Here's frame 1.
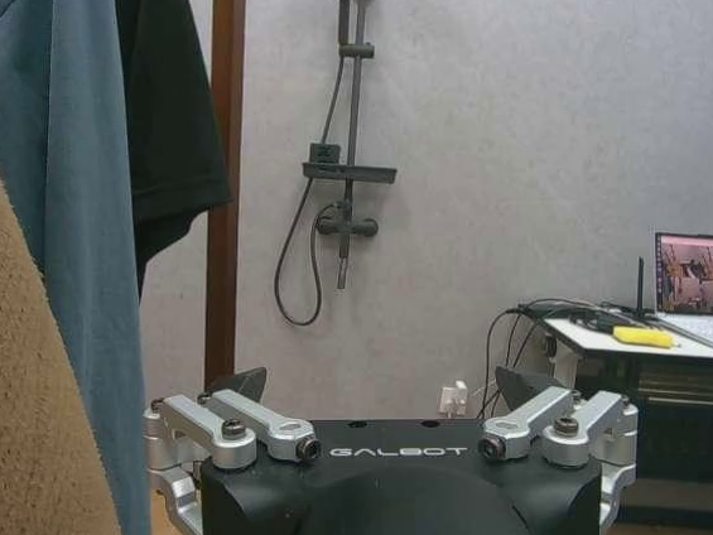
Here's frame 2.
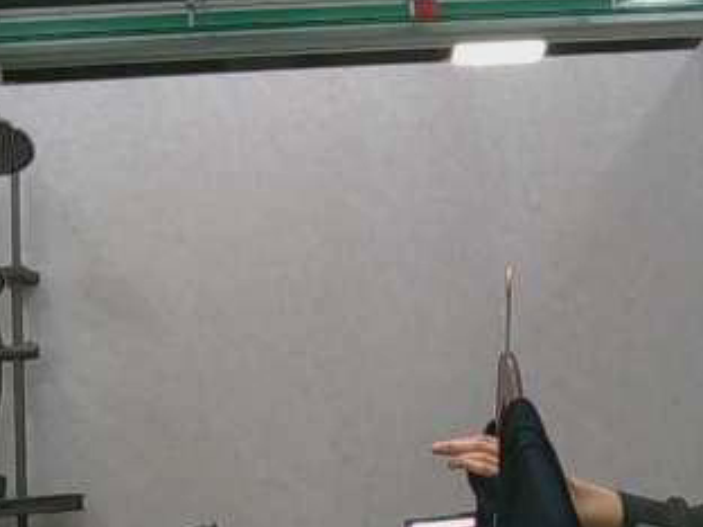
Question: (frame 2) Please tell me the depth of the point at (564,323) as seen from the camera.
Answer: That's 2.28 m.

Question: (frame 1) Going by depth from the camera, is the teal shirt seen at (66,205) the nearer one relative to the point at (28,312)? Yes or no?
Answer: no

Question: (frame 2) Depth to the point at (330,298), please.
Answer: It's 2.28 m away.

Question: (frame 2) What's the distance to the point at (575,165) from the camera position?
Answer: It's about 2.39 m away.

